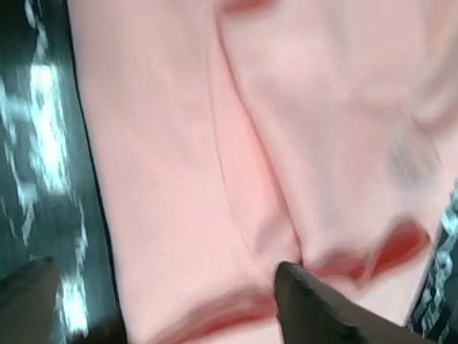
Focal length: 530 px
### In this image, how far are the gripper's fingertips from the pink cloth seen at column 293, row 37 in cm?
about 13.0 cm

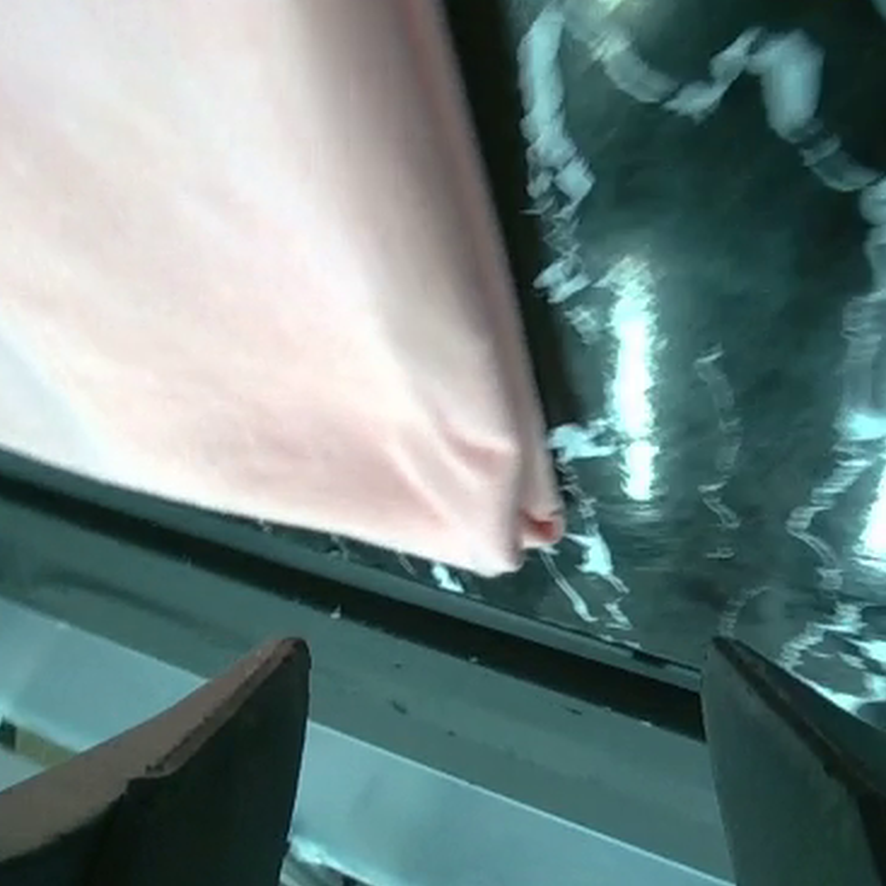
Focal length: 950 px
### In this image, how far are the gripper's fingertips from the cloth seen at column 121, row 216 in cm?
about 10.0 cm

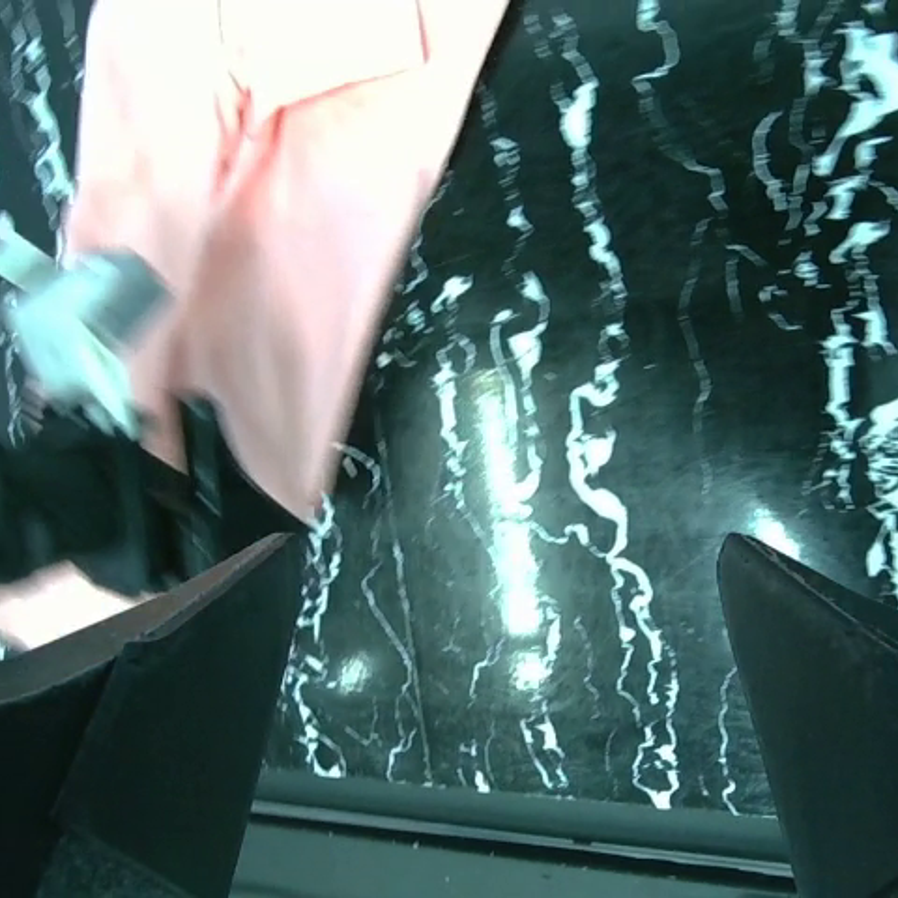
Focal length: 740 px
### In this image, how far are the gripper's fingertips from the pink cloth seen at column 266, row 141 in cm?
about 31.8 cm

